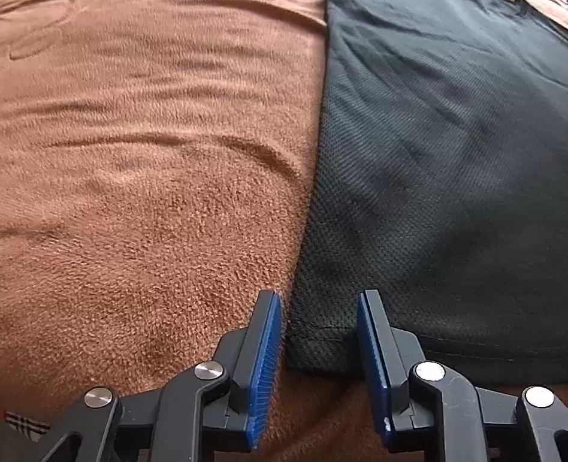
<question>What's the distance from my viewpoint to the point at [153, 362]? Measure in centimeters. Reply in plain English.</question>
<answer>From where the picture was taken, the point at [153, 362] is about 11.2 cm away.</answer>
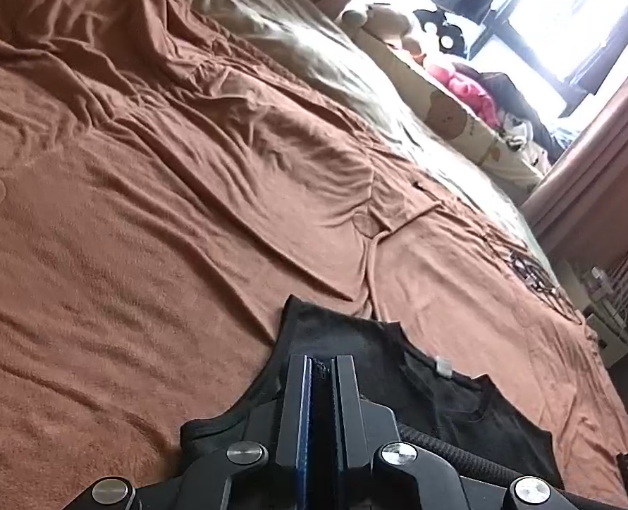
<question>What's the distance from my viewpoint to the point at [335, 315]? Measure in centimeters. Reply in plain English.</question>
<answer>From where the picture was taken, the point at [335, 315] is about 43.0 cm away.</answer>
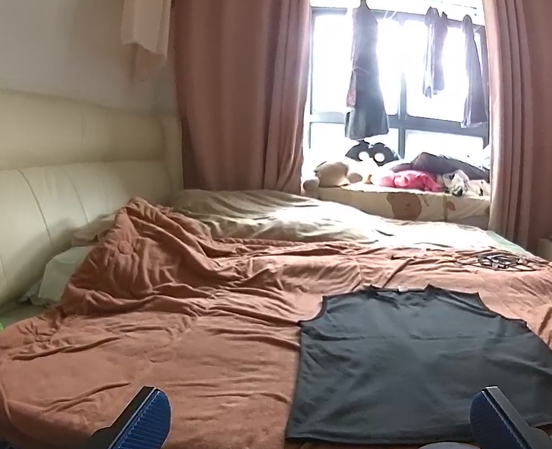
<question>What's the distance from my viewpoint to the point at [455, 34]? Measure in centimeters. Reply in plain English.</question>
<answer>From where the picture was taken, the point at [455, 34] is about 200.1 cm away.</answer>
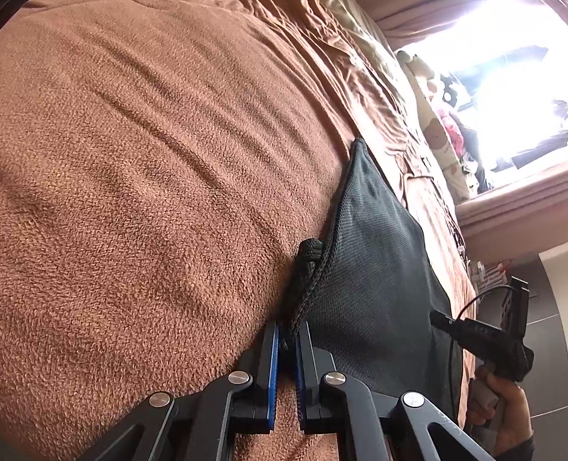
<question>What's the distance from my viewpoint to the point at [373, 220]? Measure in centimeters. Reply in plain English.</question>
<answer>From where the picture was taken, the point at [373, 220] is about 21.9 cm away.</answer>
